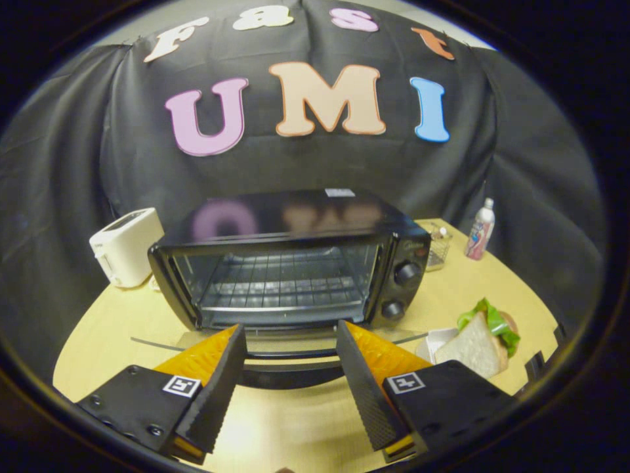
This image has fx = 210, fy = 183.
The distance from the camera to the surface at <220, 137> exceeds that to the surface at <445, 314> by 0.23 meters.
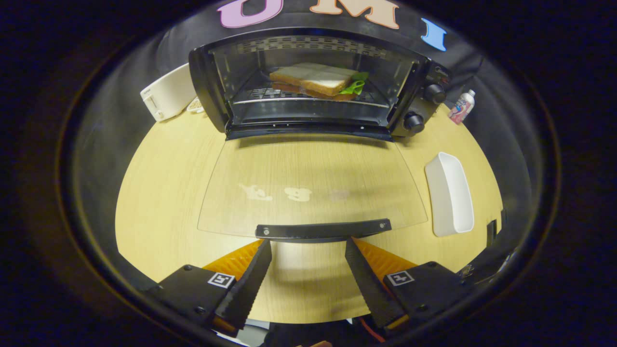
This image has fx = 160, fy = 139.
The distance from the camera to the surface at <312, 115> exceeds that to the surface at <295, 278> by 0.08 meters.
